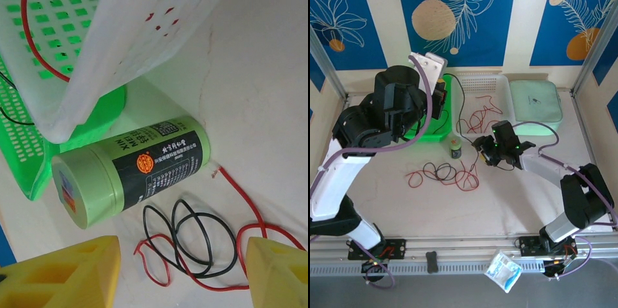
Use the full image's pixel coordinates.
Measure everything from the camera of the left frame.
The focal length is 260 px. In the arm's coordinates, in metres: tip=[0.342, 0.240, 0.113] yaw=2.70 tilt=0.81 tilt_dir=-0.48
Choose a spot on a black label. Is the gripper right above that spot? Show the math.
Black label: pixel (135, 170)
Where the gripper would land: (300, 164)
Gap right in the picture ≈ -0.070 m
Gap up in the picture ≈ -0.004 m
Picture right, in the arm's axes = (cos(yaw), sin(yaw)) = (cos(2.70), sin(2.70)) = (-0.904, 0.427)
Picture up, in the arm's axes = (-sin(yaw), cos(yaw)) = (-0.427, -0.904)
Move = gap right · picture right + gap up · picture up = -0.070 · (-0.904, 0.427) + (-0.004) · (-0.427, -0.904) = (0.065, -0.026) m
Target = tip + move = (0.342, 0.240) + (0.065, -0.026) = (0.407, 0.214) m
Distance to move = √(0.065² + (-0.026)²) = 0.070 m
Lined up (within 0.02 m)? 0.070 ≥ 0.02, so no
